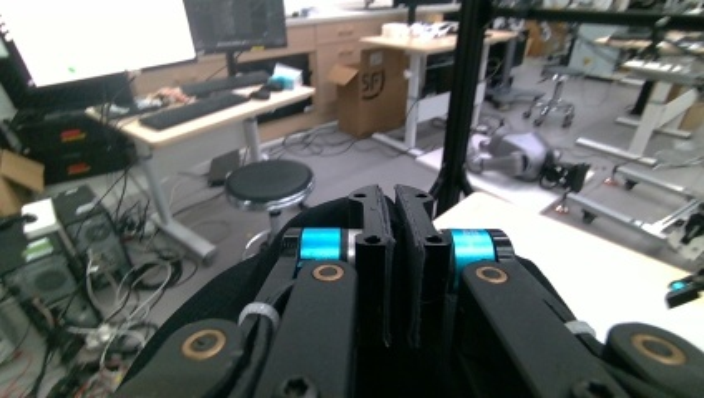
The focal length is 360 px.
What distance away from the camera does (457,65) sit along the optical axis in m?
1.45

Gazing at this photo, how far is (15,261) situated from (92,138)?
1.41 m

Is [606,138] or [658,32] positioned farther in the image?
[606,138]

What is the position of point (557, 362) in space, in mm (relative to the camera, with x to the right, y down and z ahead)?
(29, 23, 50)

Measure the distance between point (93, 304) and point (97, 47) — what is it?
92.3 centimetres

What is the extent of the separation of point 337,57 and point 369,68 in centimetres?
43.7

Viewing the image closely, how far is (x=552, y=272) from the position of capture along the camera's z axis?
650mm

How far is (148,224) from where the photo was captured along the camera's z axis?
1832mm

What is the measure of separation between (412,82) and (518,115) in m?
1.46

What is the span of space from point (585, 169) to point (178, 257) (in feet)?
6.96

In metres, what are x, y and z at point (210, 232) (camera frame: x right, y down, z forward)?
(-0.722, 0.174, 1.827)

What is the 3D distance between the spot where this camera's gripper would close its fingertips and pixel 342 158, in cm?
246.9

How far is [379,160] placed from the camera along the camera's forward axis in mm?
2537

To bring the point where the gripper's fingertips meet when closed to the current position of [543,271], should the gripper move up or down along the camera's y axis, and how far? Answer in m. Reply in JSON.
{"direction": "down", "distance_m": 0.125}

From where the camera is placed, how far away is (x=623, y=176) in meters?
2.21

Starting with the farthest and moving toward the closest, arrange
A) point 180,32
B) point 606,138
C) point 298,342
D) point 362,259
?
point 606,138, point 180,32, point 362,259, point 298,342

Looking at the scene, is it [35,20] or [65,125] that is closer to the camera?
[35,20]

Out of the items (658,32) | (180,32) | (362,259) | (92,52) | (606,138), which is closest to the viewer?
(362,259)

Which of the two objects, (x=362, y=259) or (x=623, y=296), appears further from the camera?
(x=623, y=296)

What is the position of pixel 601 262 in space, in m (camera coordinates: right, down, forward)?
(0.469, 0.121, 0.672)

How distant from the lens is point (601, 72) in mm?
3908

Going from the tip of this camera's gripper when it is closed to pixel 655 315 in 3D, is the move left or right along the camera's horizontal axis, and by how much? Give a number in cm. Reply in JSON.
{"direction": "right", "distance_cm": 47.1}

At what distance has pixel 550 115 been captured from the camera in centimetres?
329.9

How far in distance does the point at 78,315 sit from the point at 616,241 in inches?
89.85

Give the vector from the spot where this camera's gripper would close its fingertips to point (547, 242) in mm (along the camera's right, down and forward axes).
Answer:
(384, 82, 611)

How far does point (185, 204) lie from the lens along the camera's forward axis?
2064 millimetres

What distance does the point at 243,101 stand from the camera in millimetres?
1564
